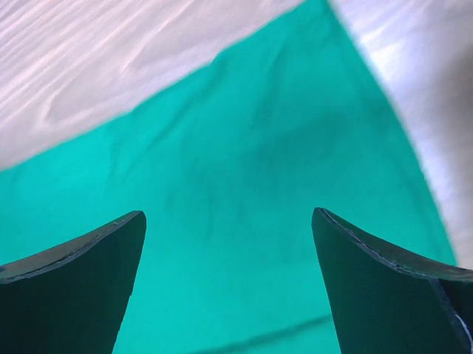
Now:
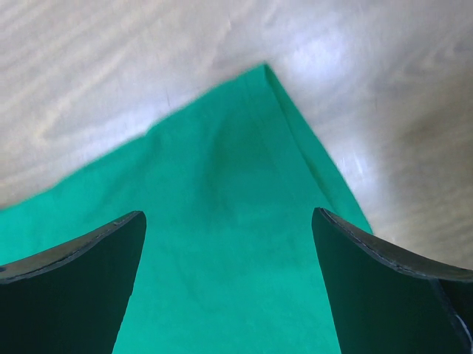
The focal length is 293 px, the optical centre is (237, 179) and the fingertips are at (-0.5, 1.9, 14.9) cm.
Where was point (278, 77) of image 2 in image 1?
[333, 6]
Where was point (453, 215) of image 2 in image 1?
out of view
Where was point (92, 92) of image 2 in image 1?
[171, 27]
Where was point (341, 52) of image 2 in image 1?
out of view
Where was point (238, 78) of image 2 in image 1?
[297, 7]
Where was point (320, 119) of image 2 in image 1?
[377, 43]
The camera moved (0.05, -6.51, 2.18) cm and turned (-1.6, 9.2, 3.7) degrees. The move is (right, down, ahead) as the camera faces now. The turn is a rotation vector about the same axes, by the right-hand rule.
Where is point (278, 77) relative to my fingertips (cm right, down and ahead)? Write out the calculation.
Same point in image 1: (333, 6)
Lens distortion: small
With the camera's turn undone = (333, 6) rotated by (1.6, -9.2, -3.7) degrees = (273, -3)
Parallax in y = -3 - 77 = -80 px
Pixels from centre = -3 - 179 = -182 px
Depth = (focal length · move down - pixels from centre · move ahead) / parallax = (293 · (-6.51) - (-182) · 2.18) / (-80) = (-1907.43 - (-396.76)) / (-80) = -1510.67 / (-80) = 18.9 cm
Right of the camera = (x - centre x) · depth / focal length = (278 - 237) · 18.9 / 293 = 2.6 cm
Down from the camera = (y - centre y) · depth / focal length = (77 - 179) · 18.9 / 293 = -6.6 cm
From the fingertips = (right, down, depth) - fingertips = (2.6, -6.6, 18.9) - (-0.5, 1.9, 14.9) = (3.1, -8.5, 4.0) cm
If I closed now, would that point be between the fingertips? no
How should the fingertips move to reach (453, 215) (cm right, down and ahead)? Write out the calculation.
Same point in image 1: out of view, so can't triangulate
Depth by eye ≈ 20.1 cm
Right of the camera ≈ 15.0 cm
Down from the camera ≈ 2.5 cm
From the fingertips = (right, down, depth) - fingertips = (15.0, 2.5, 20.1) - (-0.5, 1.9, 14.9) = (15.5, 0.6, 5.2) cm
If I closed now, would that point be between the fingertips? no
